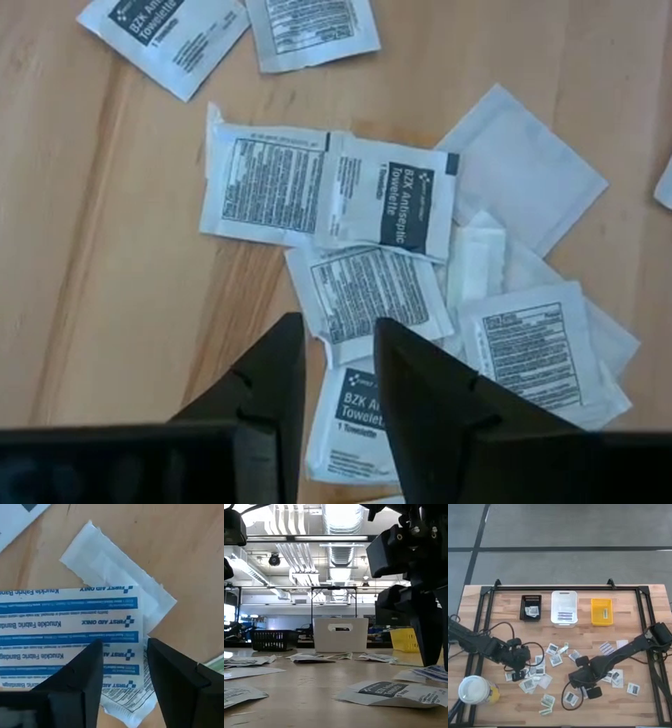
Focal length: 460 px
Q1. In the wrist cam view, is the text-printed packet @ (267, 184) up or down from where the gripper points, and by how much?
A1. up 20 millimeters

Q2. How far should the end effector advance along its axis to be level with the text-printed packet @ (267, 184)?
A. 22 millimeters
B. 34 millimeters
C. 55 millimeters
D. 87 millimeters
A2. D

